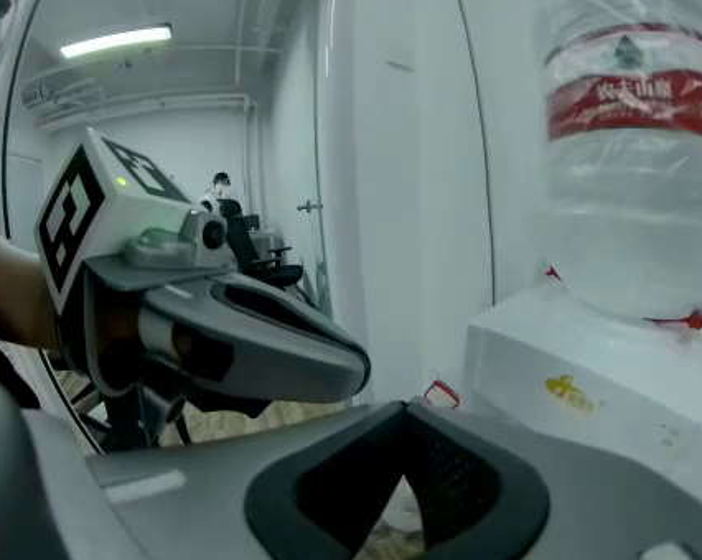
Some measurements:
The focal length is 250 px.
The camera sees pixel (x=257, y=205) at a depth of 373.7cm.
Of pixel (x=437, y=264) and pixel (x=327, y=326), the lower depth value goes to pixel (x=327, y=326).
distance from pixel (x=498, y=341) to pixel (x=518, y=129) is roughly 43.7cm
